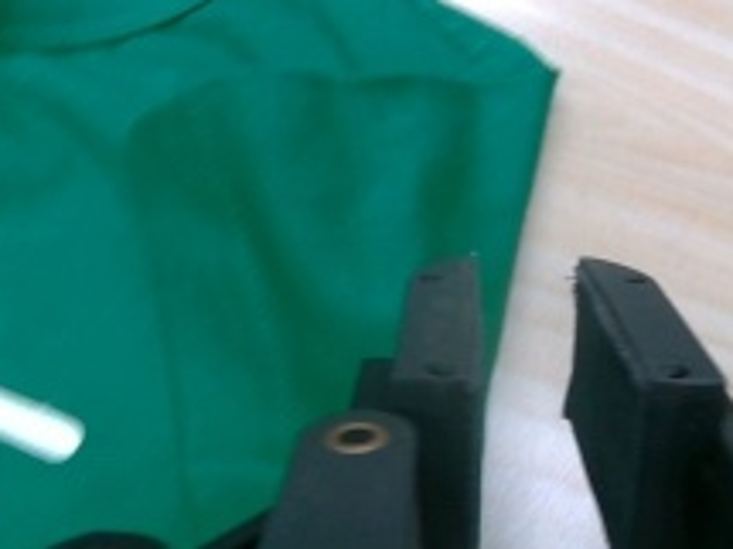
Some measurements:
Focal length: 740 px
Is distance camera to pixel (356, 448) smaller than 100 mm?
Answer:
Yes
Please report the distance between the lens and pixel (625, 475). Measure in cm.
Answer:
7.7 cm
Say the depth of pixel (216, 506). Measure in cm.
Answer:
12.7 cm
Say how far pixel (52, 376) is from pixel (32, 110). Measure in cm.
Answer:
6.0 cm
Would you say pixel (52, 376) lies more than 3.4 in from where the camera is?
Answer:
Yes
